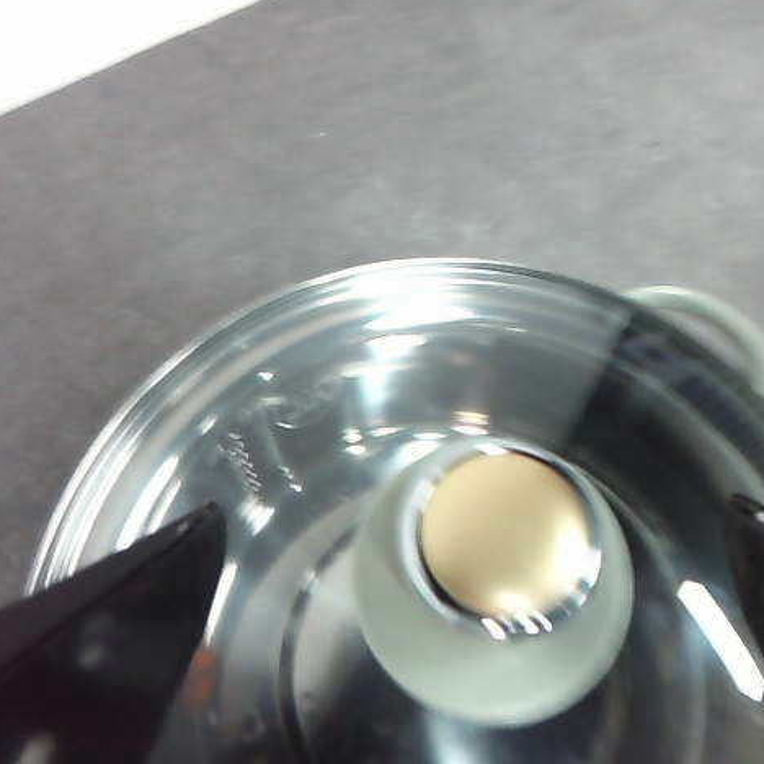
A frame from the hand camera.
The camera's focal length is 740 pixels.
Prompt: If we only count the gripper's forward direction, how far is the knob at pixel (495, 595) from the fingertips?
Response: 22 millimetres.

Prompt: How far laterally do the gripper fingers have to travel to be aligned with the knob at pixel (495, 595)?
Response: Right 4 millimetres.

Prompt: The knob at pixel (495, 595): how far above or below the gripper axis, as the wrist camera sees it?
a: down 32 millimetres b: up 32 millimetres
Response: a

